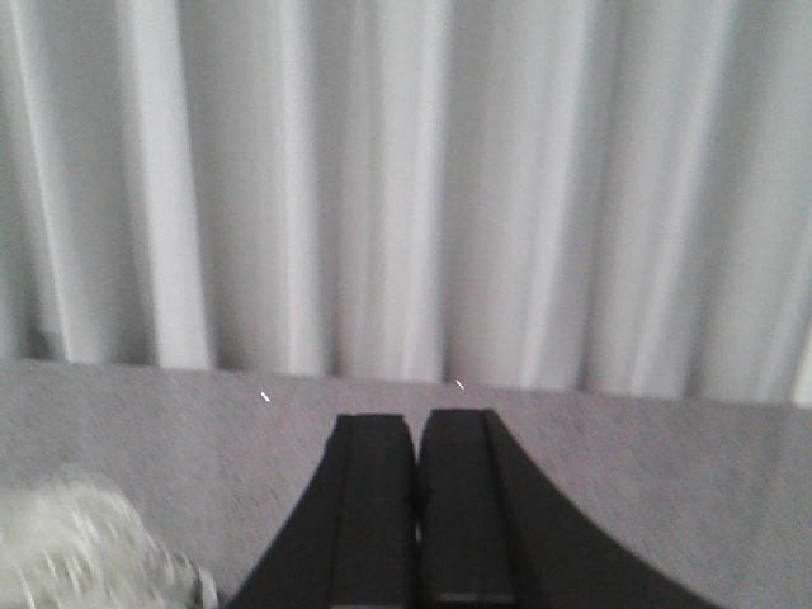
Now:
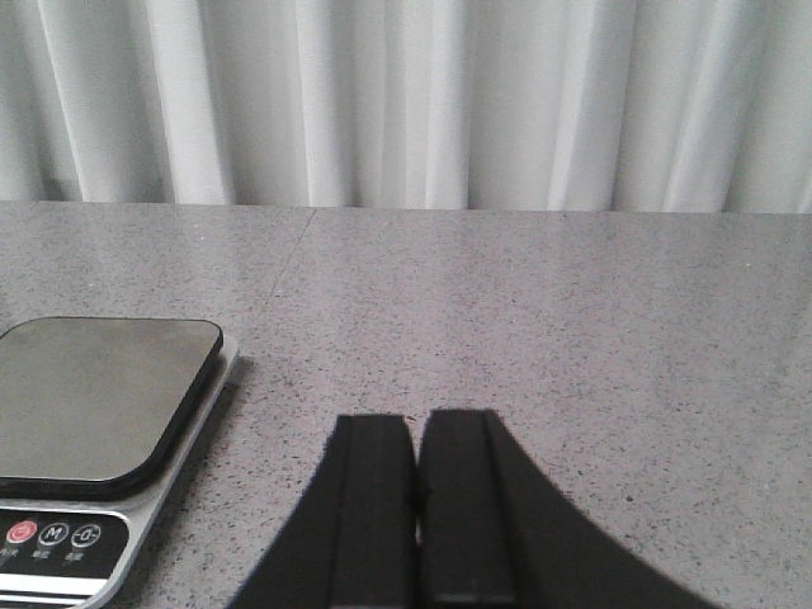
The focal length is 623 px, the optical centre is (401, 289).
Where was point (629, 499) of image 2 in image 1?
out of view
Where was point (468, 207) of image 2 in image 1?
[445, 381]
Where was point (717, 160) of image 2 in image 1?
[679, 348]
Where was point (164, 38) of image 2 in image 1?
[161, 220]
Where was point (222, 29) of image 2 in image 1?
[218, 214]
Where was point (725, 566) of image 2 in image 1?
out of view
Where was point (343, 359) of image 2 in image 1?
hidden
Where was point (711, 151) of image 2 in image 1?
[673, 340]
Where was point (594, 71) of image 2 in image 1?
[563, 267]
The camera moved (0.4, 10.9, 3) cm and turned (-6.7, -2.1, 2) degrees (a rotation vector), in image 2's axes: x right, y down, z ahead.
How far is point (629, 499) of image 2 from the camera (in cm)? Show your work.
Same point in image 1: out of view, so can't triangulate
Estimated depth ≈ 32.2 cm
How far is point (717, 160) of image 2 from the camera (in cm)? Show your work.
Same point in image 1: (679, 348)
Lens distortion: small
With the camera's turn undone = (679, 348) rotated by (6.7, 2.1, -2) degrees = (707, 265)
Shift in y = 265 − 160 = 105 px
Pixels from centre = 265 − 289 = -24 px
Depth = (focal length × move down − pixels from centre × move ahead) ÷ shift = (623 × 10.9 − (-24) × 3) ÷ 105 = (6790.7 − (-72)) ÷ 105 = 6862.7 ÷ 105 = 65.4 cm
